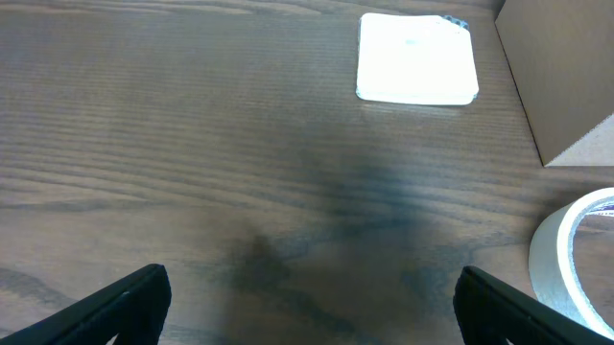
My camera shows the pale tape roll; should I move up or down in this frame to point straight at it? Reply in plain English.
Answer: Per the wrist feed, pointing the jaws at the pale tape roll needs a move down.
From the wrist camera view, how far is the box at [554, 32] from the fingertips? Roughly is fine. Reply in plain English.
Answer: Straight-line range from the fingertips to the box: 21 cm.
Can you see if the pale tape roll is left of the fingertips? Yes or no?
Answer: no
How far in the gripper's pointing direction does the pale tape roll lie beyond the fingertips? Roughly is fine. Reply in plain English.
Answer: The approach depth from the fingertips to the pale tape roll is about 4 cm.
